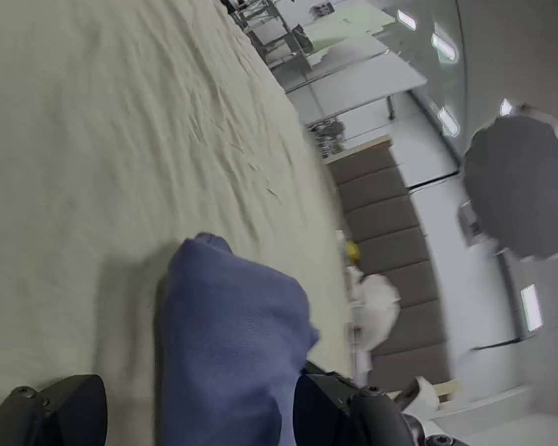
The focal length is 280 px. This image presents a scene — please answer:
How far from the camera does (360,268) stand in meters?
1.183

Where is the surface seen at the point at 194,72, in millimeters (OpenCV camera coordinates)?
(-78, -160, 260)

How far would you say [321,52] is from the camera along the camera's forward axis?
3460 millimetres

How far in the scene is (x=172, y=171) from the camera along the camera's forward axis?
167 mm

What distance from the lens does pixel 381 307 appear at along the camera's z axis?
0.885 m

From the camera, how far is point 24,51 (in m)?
0.079

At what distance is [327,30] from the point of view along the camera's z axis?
3.495 m

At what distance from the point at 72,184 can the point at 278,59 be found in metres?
4.442

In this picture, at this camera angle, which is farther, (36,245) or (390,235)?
(390,235)

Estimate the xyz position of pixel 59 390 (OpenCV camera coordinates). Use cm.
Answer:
(-6.7, 5.3, 5.9)

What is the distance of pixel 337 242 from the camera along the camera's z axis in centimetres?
93.6

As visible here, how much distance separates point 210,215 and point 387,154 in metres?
1.366

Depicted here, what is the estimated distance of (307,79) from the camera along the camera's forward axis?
137.47 inches

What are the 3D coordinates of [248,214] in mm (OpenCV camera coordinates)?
(-28, -8, 263)

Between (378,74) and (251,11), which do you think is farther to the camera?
(251,11)

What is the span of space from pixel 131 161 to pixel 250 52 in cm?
67.3

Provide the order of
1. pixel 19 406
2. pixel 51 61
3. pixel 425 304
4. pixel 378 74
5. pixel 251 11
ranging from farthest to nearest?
pixel 251 11, pixel 378 74, pixel 425 304, pixel 51 61, pixel 19 406

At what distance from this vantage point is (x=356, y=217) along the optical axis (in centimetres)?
129.5

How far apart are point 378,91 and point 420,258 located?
2329 millimetres

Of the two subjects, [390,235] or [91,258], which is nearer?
[91,258]

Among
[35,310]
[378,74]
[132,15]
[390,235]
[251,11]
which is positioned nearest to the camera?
[35,310]

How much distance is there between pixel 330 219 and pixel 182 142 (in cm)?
75.1

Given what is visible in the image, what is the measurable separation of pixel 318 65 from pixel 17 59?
412.3cm
